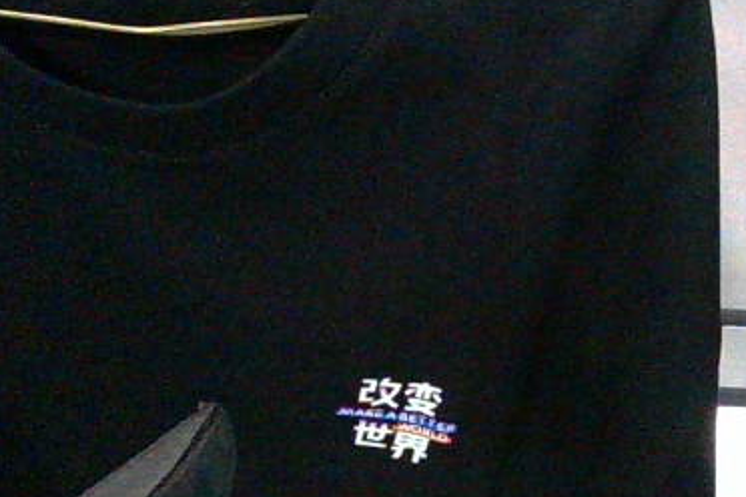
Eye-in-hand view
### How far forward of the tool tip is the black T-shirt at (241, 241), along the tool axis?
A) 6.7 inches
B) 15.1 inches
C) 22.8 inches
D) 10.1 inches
A

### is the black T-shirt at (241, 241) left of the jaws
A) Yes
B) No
A

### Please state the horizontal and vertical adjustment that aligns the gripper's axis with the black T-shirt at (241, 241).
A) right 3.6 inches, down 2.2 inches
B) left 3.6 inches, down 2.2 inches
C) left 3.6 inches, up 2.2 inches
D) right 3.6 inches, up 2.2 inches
B

